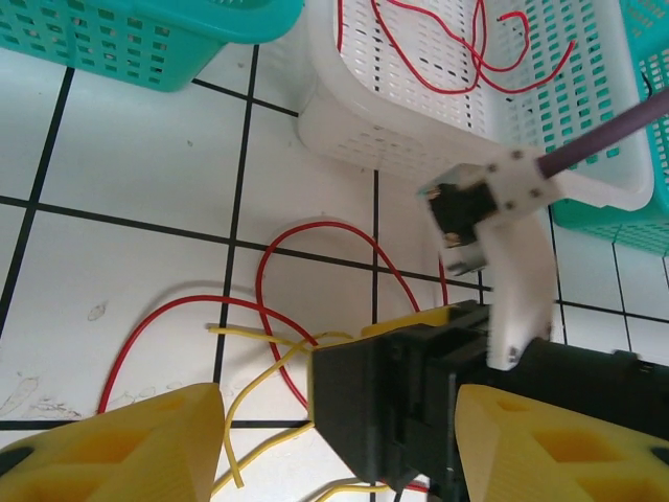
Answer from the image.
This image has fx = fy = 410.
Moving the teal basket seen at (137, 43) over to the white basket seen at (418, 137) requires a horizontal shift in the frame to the right.
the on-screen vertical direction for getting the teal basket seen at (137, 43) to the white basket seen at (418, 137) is down
